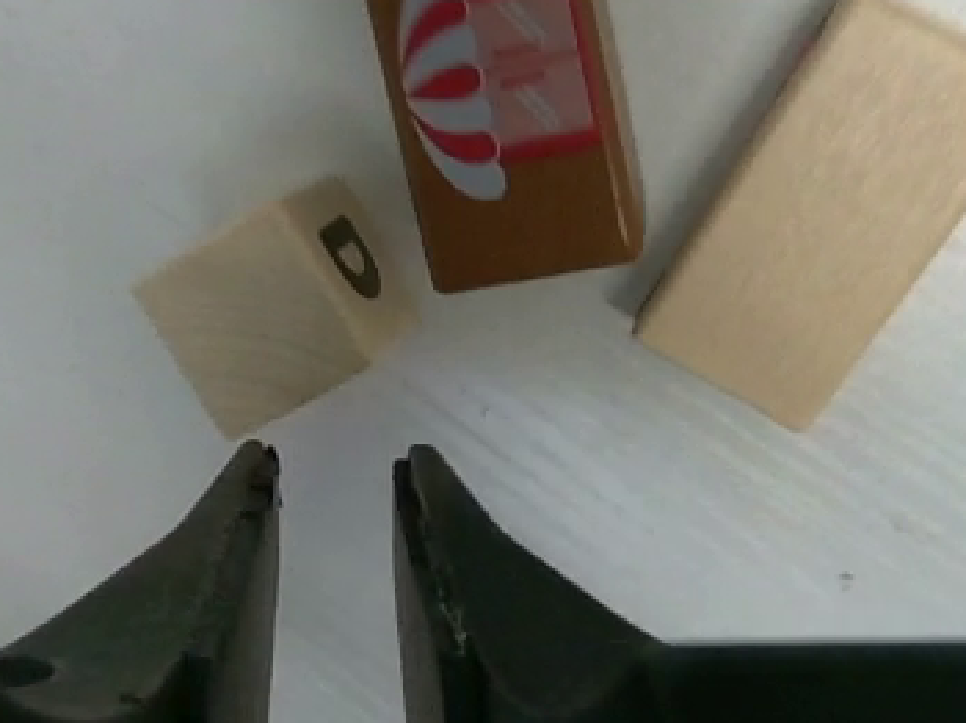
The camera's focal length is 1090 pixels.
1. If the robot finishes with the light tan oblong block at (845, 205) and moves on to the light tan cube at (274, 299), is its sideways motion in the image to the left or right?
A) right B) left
B)
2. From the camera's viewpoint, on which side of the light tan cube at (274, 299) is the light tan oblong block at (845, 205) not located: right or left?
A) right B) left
B)
